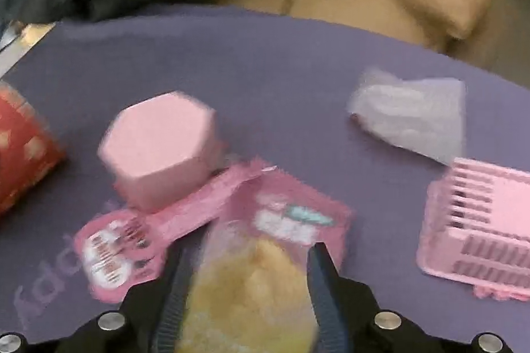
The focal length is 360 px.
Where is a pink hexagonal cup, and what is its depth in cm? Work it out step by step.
Location: (161, 147)
Edges: (113, 174), (215, 122)
Size in pixels = sqrt((215 - 113)^2 + (174 - 122)^2) = 114 px
True size ≈ 6.1 cm
Distance = focal length * true size / size in pixels = 360 * 6.1 / 114 = 19.3 cm
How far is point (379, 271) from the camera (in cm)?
15.5
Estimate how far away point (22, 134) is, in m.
0.18
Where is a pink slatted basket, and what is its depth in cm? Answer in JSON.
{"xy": [499, 227], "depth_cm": 12.3}
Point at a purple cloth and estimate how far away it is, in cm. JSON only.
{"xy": [305, 56], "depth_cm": 26.1}
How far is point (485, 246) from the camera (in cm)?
12.4
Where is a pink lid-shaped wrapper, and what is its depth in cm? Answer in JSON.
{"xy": [127, 245], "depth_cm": 16.2}
